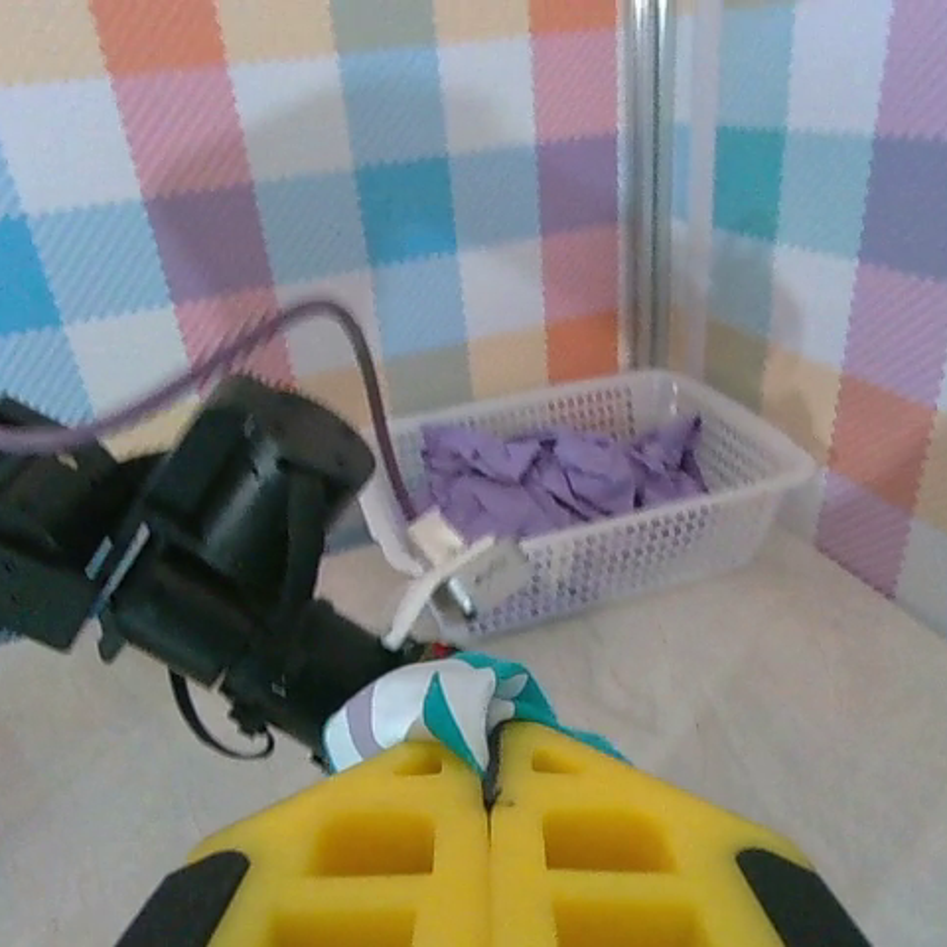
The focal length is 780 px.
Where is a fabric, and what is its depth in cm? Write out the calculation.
Position in the image: (529, 484)
Opposite edges: (426, 484), (700, 473)
Span in the image = √((700 − 426)² + (484 − 473)²) = 274 px
True span ≈ 26.2 cm
Depth = focal length × true span ÷ span in the image = 780 × 26.2 ÷ 274 = 74.6 cm
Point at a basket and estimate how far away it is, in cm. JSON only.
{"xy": [699, 537], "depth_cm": 60.9}
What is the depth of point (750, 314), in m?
0.696
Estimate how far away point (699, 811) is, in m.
0.069
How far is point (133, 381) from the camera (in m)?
0.669
